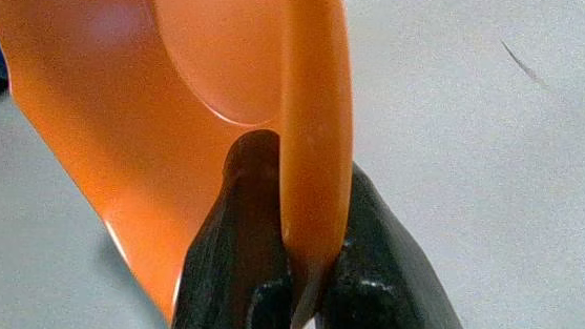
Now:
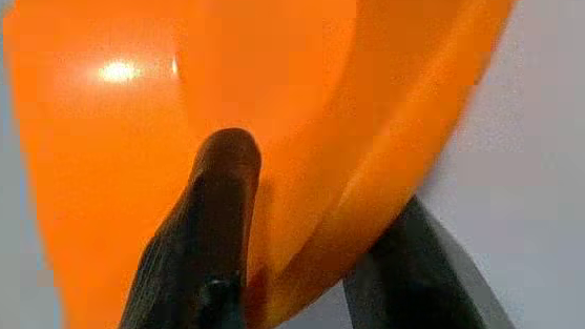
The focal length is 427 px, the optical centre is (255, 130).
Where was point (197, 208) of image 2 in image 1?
on the gripper
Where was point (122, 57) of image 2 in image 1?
hidden
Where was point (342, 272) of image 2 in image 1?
on the gripper
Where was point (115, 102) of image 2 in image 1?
hidden
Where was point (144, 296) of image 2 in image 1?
on the gripper
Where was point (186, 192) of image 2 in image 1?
on the gripper
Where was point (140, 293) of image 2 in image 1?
on the gripper
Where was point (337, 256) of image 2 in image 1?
on the gripper
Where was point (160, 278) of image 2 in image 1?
on the gripper
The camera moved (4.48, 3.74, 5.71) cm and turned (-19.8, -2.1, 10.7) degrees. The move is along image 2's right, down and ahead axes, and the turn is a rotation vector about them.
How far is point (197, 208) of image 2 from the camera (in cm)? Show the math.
Same point in image 1: it moves with the camera, so can't triangulate
Estimated depth ~ 6.7 cm
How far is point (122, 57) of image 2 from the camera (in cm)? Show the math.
Same point in image 1: hidden, so can't triangulate
Estimated depth ~ 19.7 cm
